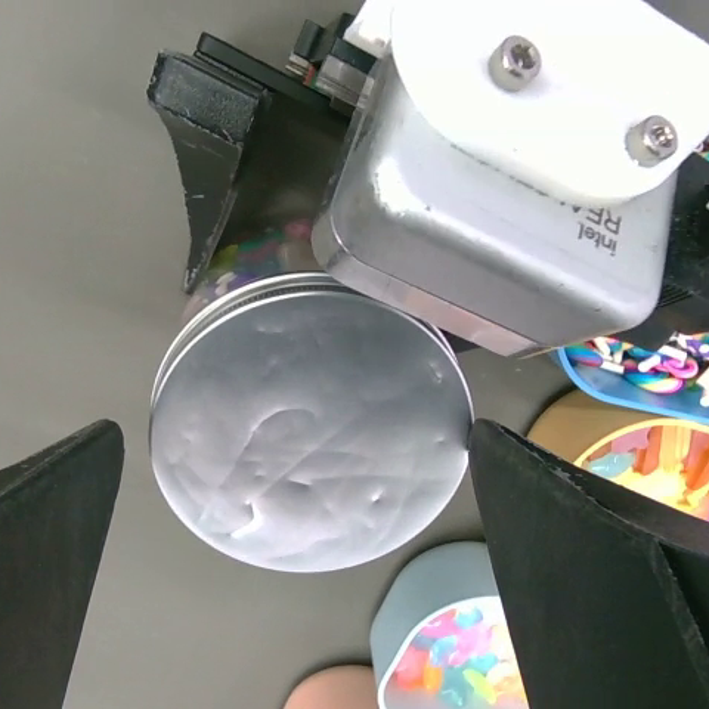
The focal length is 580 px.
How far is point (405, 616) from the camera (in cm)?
27.4
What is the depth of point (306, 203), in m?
0.223
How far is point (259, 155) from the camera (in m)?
0.214
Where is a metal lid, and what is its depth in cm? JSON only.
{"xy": [313, 412], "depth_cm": 14.5}
